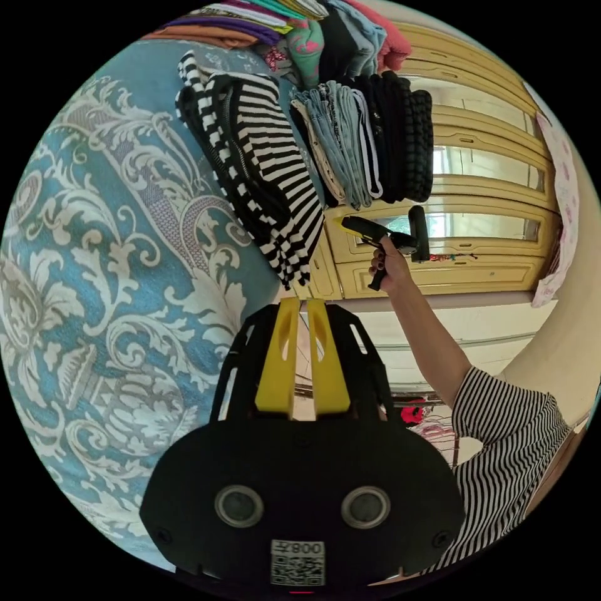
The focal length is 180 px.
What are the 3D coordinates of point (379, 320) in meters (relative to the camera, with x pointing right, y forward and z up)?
(0.715, 1.558, -0.143)

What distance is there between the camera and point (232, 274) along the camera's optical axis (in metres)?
0.174

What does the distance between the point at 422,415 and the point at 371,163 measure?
3.297 metres

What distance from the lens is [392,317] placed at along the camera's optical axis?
146.3 cm

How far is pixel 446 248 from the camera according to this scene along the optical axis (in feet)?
2.963

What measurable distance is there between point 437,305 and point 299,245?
146.7cm

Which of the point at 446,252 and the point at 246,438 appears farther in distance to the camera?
the point at 446,252

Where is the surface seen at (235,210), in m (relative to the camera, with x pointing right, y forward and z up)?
(-0.077, 0.176, 0.108)

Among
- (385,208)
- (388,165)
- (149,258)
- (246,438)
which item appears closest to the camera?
(246,438)

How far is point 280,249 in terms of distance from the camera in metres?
0.218

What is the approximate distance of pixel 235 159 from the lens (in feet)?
0.454

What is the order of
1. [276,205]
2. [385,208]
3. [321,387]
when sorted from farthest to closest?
1. [385,208]
2. [276,205]
3. [321,387]

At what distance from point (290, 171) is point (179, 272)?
289 millimetres

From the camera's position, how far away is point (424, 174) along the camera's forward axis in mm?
362

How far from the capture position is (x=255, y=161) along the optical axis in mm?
178

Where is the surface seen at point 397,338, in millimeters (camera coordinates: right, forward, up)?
(1004, 1699, -348)

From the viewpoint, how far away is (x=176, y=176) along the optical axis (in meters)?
0.109

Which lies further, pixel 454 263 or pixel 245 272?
pixel 454 263

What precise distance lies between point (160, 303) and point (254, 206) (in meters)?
0.140

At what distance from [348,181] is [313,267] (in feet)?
2.982

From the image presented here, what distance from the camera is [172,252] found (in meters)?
0.115

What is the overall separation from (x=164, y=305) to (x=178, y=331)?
2.4cm

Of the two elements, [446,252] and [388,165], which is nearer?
[388,165]
